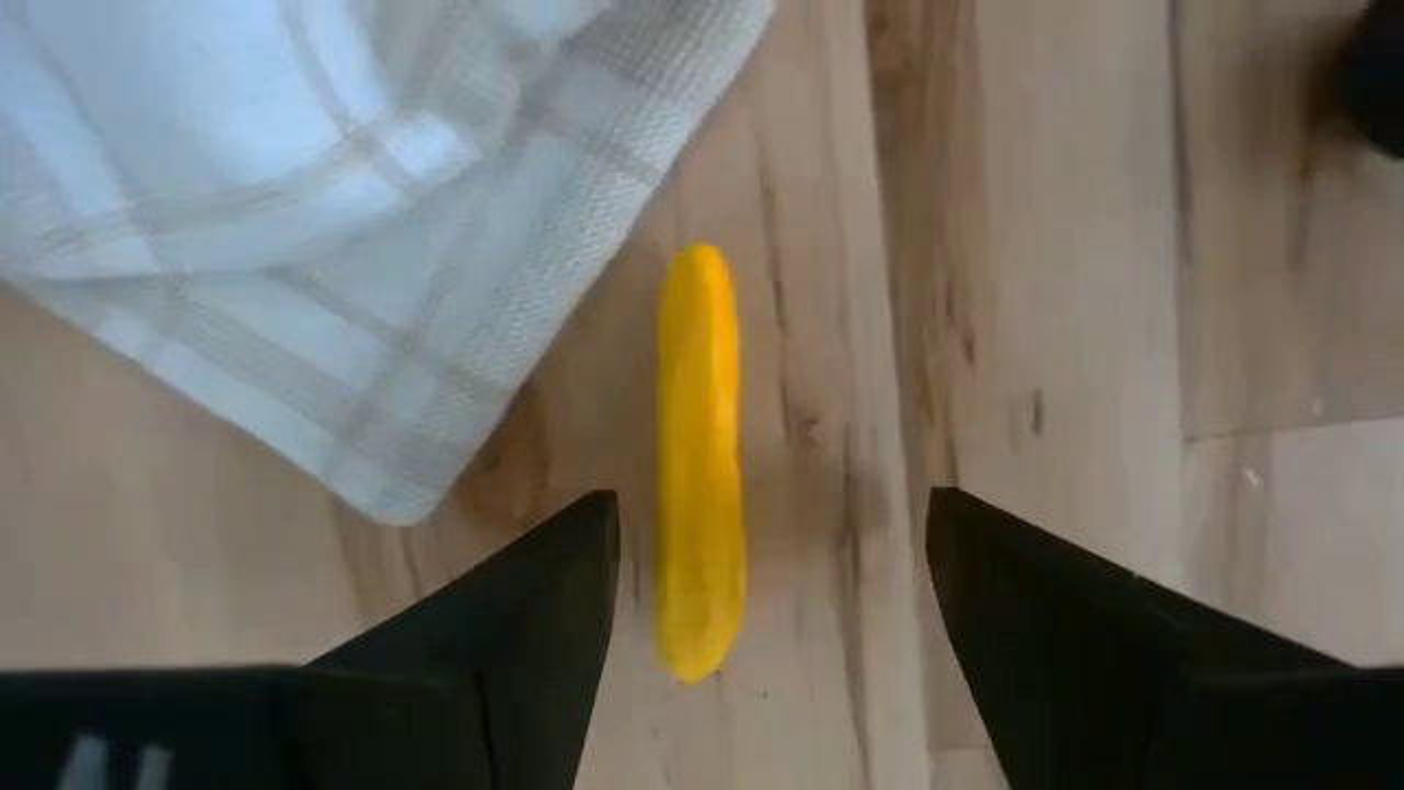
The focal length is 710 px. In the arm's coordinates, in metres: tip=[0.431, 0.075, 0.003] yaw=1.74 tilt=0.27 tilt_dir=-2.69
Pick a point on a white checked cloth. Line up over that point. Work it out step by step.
White checked cloth: at (330, 185)
Where the gripper would land: (784, 507)
Error right in the picture ≈ -0.059 m
Error up in the picture ≈ 0.047 m
Picture right, in the arm's axes = (cos(yaw), sin(yaw)) = (cos(1.74), sin(1.74)) = (-0.168, 0.986)
Picture up, in the arm's axes = (-sin(yaw), cos(yaw)) = (-0.986, -0.168)
Move = error right * picture right + error up * picture up = -0.059 * (-0.168, 0.986) + 0.047 * (-0.986, -0.168) = (-0.036, -0.066) m
New position = tip + move = (0.431, 0.075) + (-0.036, -0.066) = (0.395, 0.009) m
Length of the move = sqrt((-0.036)^2 + (-0.066)^2) = 0.075 m
Lined up before the move (within 0.02 m)? 0.075 >= 0.02, so no
